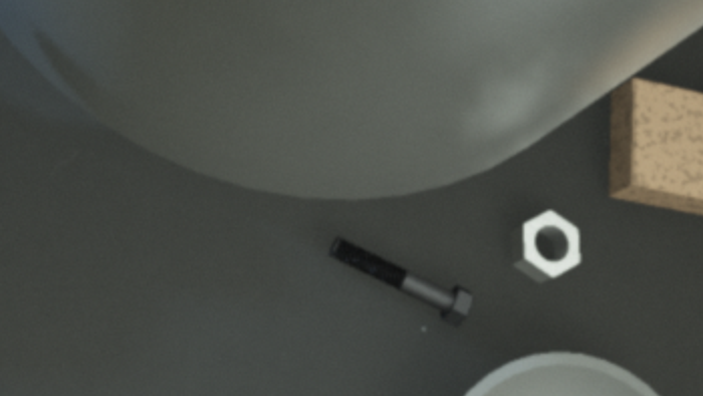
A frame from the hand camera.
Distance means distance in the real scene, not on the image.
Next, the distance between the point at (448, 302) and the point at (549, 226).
About 0.04 m
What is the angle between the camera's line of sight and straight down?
About 23°
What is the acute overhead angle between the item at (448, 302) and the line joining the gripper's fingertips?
About 22°
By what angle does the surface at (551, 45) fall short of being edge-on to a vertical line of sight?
About 0°
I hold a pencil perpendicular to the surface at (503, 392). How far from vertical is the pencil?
About 52°
